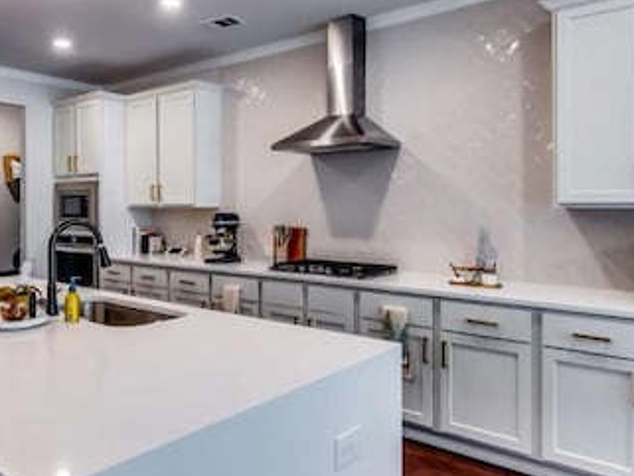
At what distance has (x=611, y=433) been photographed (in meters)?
2.84

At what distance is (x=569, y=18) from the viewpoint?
3.01 meters

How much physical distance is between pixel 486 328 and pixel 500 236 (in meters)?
0.72

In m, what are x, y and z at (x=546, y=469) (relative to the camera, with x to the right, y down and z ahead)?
(1.09, 1.12, 3.09)

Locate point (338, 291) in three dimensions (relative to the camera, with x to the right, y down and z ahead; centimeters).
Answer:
(11, 32, 358)

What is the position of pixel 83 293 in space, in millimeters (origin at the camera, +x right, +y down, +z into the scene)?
(-1201, 283, 2830)

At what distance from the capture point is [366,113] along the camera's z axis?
4082 millimetres

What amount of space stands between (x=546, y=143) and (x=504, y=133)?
241 millimetres

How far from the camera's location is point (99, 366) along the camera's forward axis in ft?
5.22

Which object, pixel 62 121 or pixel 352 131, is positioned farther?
pixel 62 121

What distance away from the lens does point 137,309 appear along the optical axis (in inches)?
102

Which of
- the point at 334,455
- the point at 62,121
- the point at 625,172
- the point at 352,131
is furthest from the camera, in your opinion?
the point at 62,121

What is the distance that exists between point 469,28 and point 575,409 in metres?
2.23

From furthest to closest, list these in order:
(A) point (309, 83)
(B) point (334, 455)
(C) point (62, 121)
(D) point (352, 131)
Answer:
(C) point (62, 121)
(A) point (309, 83)
(D) point (352, 131)
(B) point (334, 455)

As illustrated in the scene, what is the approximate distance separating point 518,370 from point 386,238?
1.31m

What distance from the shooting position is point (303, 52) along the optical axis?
439 cm

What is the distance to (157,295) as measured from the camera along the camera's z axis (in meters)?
4.56

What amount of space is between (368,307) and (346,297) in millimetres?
148

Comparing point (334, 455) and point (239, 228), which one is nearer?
point (334, 455)

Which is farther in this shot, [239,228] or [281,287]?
[239,228]

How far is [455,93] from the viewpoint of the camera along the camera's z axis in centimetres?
374

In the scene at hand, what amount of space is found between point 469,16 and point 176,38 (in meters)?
2.09

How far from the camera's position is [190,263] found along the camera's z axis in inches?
175
